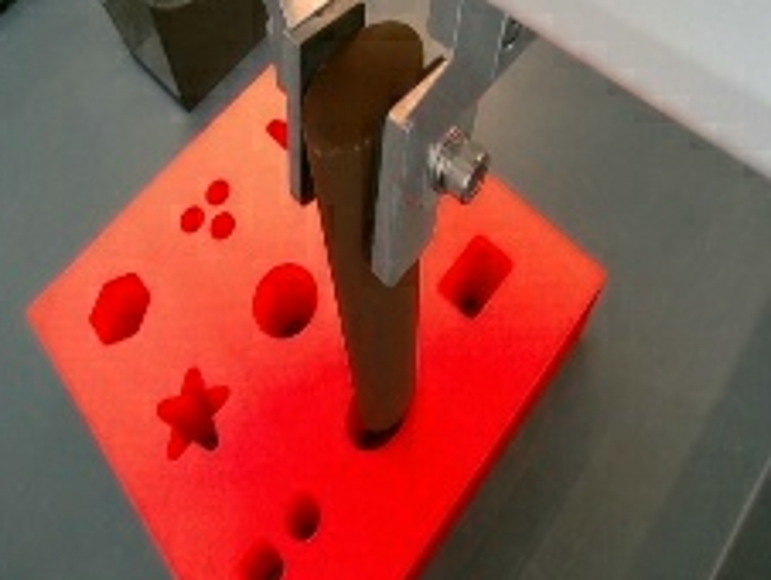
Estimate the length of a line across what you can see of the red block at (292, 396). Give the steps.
Actual size ≈ 23.9 cm
Edge pixels: (85, 249), (458, 513)
Size in pixels = √((458 − 85)² + (513 − 249)²) = 457 px
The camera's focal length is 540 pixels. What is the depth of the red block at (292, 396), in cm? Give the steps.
Depth = focal length × actual size ÷ size in pixels = 540 × 23.9 ÷ 457 = 28.2 cm
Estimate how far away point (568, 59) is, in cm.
39.3
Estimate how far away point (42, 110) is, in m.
0.448
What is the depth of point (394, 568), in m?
0.233
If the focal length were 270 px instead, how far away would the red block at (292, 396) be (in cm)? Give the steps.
Depth = focal length × actual size ÷ size in pixels = 270 × 23.9 ÷ 457 = 14.1 cm
